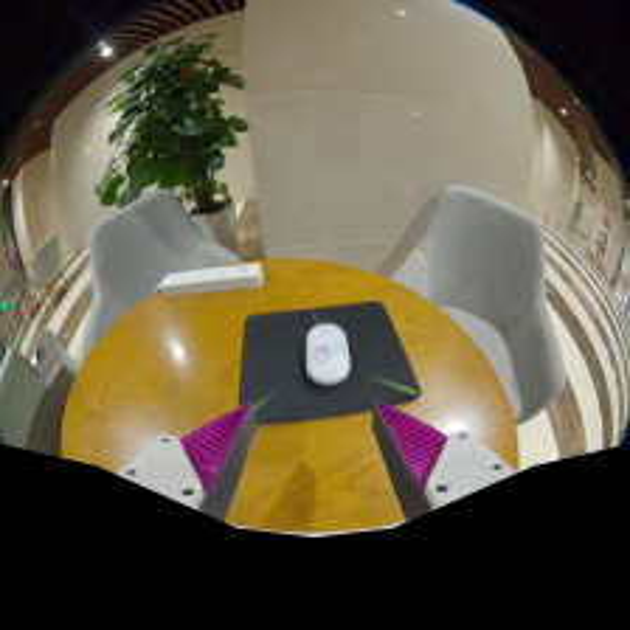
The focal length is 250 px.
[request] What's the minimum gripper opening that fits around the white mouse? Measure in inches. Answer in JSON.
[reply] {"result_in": 2.1}
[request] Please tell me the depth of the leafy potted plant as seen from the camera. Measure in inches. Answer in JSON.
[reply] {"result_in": 33.5}
